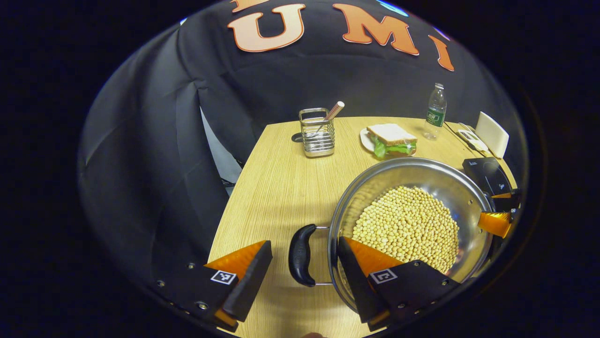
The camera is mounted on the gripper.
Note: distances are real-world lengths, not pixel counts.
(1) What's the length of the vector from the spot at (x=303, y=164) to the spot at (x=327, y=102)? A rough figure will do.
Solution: Roughly 445 mm
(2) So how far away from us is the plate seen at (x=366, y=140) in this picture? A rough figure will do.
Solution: Roughly 323 mm
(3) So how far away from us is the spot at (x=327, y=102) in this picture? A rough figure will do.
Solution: Roughly 583 mm
